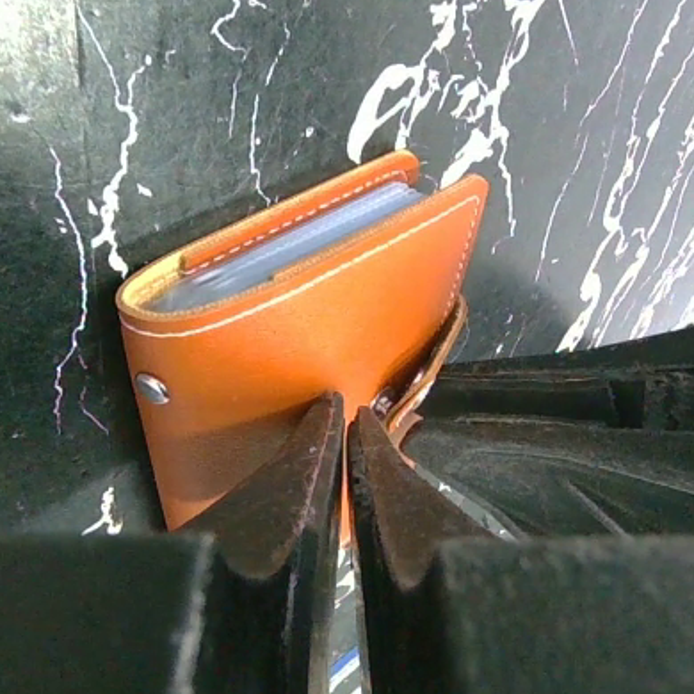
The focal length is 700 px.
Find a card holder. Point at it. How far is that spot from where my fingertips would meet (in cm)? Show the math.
Where the fingertips would meet: pixel (341, 415), depth ≈ 14.9 cm
Card holder: pixel (310, 314), depth ≈ 12.3 cm
Ahead = object depth − fingertip depth = 12.3 − 14.9 = -2.6 cm
Right of the fingertips ≈ -0.5 cm
Down from the fingertips ≈ -2.1 cm
Distance = √(ahead² + right² + down²) = √((-2.6)² + (-0.5)² + (-2.1)²) = 3.4 cm
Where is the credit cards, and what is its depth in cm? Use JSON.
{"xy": [292, 248], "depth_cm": 12.4}
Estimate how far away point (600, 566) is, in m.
0.033
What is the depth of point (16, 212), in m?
0.093
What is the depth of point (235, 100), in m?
0.108
